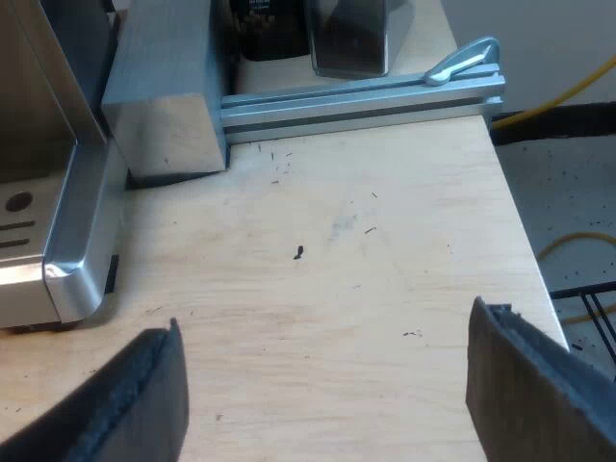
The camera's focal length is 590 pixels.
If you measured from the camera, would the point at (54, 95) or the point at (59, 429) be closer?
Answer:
The nearer one is the point at (59, 429).
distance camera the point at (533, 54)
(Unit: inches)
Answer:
Depth: 52.5 inches.
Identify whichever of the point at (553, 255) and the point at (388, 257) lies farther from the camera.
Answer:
The farther one is the point at (553, 255).
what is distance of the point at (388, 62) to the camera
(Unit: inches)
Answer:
About 21.3 inches from the camera.
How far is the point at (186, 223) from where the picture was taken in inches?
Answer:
Estimated at 18.6 inches.
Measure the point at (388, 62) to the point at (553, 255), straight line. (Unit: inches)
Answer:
38.6 inches
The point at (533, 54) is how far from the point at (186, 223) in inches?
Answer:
Approximately 44.1 inches.
